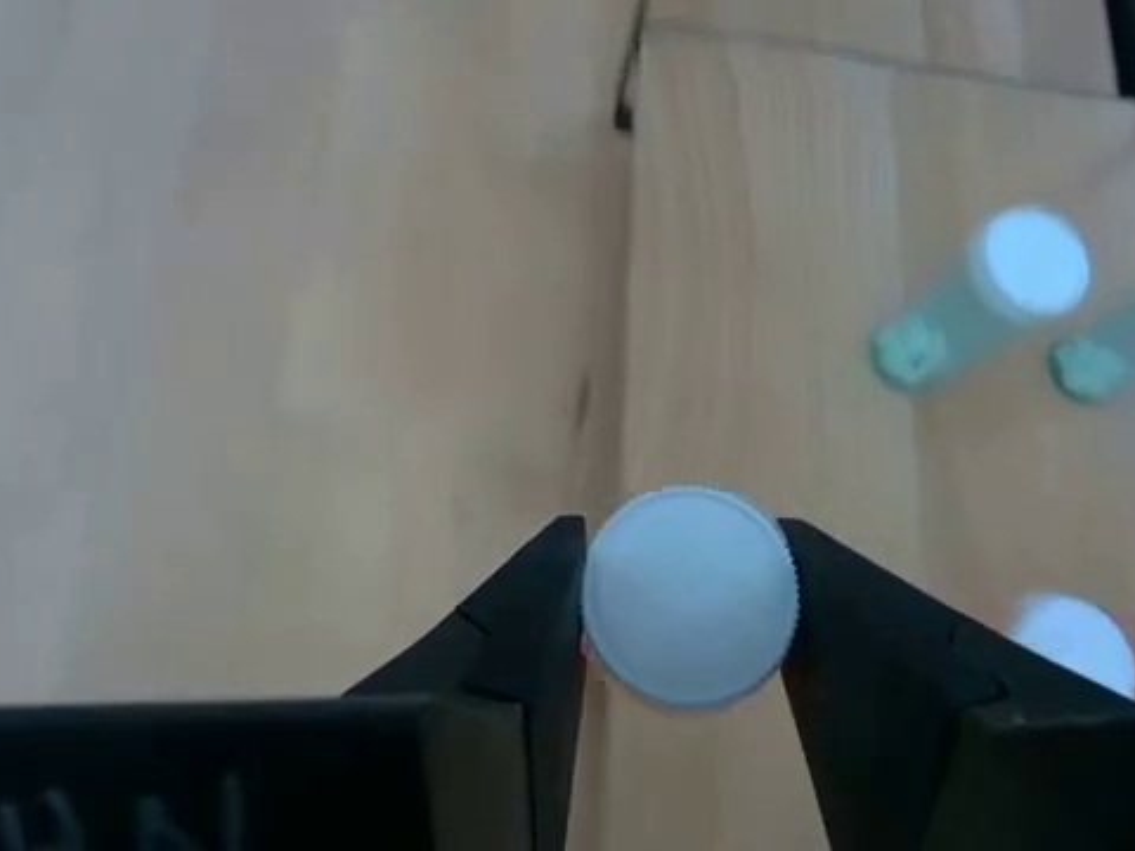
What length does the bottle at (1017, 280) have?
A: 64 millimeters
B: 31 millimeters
A: 64 millimeters
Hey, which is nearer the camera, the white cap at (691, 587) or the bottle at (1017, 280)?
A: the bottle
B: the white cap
B: the white cap
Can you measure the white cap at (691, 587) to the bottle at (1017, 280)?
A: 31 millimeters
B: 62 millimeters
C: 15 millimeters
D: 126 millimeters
D: 126 millimeters
